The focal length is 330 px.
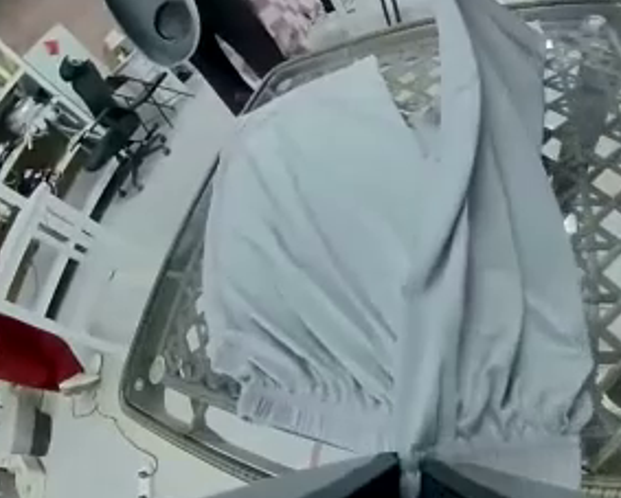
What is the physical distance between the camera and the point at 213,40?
1389 millimetres

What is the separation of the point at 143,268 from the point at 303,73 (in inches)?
76.13

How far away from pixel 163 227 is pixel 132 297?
1.660 feet

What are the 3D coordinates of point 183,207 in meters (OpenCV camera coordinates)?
(-0.847, -0.282, 2.246)

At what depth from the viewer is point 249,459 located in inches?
10.30

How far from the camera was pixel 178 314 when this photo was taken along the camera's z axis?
413mm

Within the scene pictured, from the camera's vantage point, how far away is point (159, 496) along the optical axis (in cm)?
114.2

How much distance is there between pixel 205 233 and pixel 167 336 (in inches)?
5.75

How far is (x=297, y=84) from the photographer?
574mm

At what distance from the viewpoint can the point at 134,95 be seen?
334.5cm

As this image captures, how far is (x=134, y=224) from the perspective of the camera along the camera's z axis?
8.516 ft

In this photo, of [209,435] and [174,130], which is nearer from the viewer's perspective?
[209,435]

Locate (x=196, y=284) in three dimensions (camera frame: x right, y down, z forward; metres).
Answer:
(-0.145, 0.042, 0.423)

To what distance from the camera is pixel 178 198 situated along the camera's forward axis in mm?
2359

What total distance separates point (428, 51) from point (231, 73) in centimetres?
135.8

